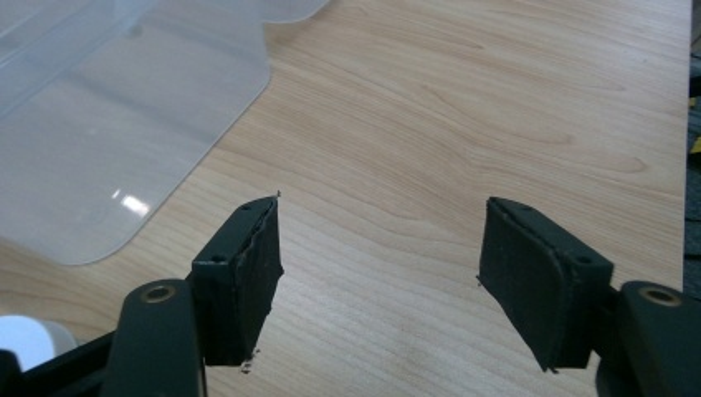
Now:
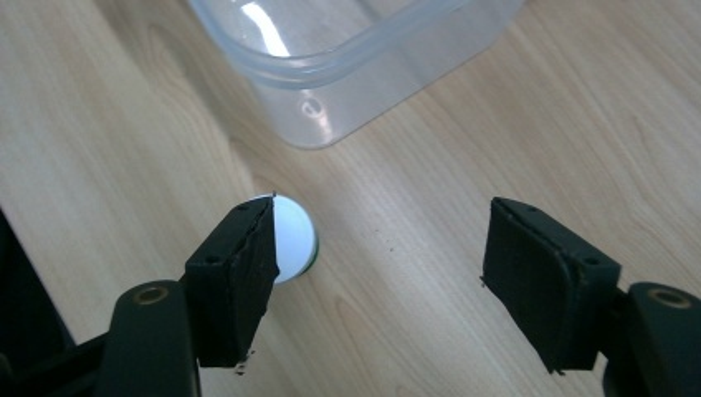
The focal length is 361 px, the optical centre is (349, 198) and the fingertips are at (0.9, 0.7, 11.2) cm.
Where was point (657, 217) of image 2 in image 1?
[494, 153]
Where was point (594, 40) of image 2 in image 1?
[358, 47]
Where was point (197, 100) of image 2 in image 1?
out of view
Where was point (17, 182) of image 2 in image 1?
out of view
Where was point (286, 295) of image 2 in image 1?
out of view
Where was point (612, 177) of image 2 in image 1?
[434, 139]
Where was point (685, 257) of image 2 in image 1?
[542, 175]
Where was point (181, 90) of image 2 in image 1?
out of view
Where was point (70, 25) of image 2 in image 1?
out of view
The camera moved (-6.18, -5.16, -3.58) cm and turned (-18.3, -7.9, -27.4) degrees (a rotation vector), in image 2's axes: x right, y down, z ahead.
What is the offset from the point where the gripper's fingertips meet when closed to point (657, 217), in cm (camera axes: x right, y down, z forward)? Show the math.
Same point in image 1: (494, 153)
Lens distortion: small
With the camera's turn undone = (494, 153) rotated by (18.3, 7.9, 27.4) degrees = (600, 122)
Parallax in y = 122 − 217 = -95 px
Pixels from centre = 122 − 198 = -76 px
Depth = (focal length × move down − pixels from centre × move ahead) / parallax = (361 × (-5.16) − (-76) × (-3.58)) / (-95) = (-1862.76 − 272.08) / (-95) = -2134.84 / (-95) = 22.5 cm
Right of the camera ≈ 19.4 cm
Down from the camera ≈ 1.2 cm
Offset = (right, down, depth) − fingertips = (19.4, 1.2, 22.5) − (0.9, 0.7, 11.2) = (18.5, 0.5, 11.3) cm
Is that point where the fingertips would close? no
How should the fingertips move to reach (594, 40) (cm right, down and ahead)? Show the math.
Same point in image 1: (358, 47)
Lens distortion: small
With the camera's turn undone = (358, 47) rotated by (18.3, 7.9, 27.4) degrees = (532, -76)
Parallax in y = -76 − 40 = -116 px
Pixels from centre = -76 − 198 = -274 px
Depth = (focal length × move down − pixels from centre × move ahead) / parallax = (361 × (-5.16) − (-274) × (-3.58)) / (-116) = (-1862.76 − 980.92) / (-116) = -2843.68 / (-116) = 24.5 cm
Right of the camera ≈ 16.8 cm
Down from the camera ≈ -10.8 cm
Offset = (right, down, depth) − fingertips = (16.8, -10.8, 24.5) − (0.9, 0.7, 11.2) = (15.9, -11.5, 13.3) cm
Is that point where the fingertips would close? no
